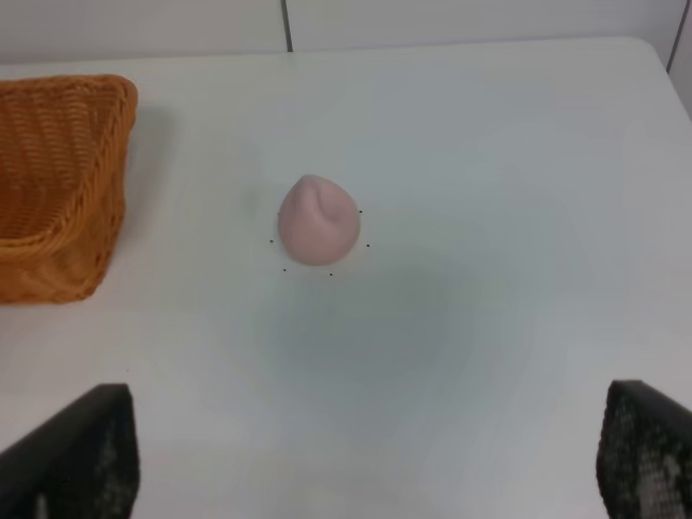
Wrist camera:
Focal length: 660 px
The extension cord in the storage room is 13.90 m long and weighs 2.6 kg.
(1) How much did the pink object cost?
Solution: Can't tell from the photo.
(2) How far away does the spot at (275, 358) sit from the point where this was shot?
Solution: Its depth is about 17.3 inches.
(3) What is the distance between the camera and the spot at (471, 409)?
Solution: Somewhere near 16.0 inches.
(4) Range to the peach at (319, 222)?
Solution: It's 18.9 inches away.
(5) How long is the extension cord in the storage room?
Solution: The extension cord is 13.90 m long.
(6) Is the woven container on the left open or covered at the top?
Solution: Open at the top.
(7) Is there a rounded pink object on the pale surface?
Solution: Yes, there is.
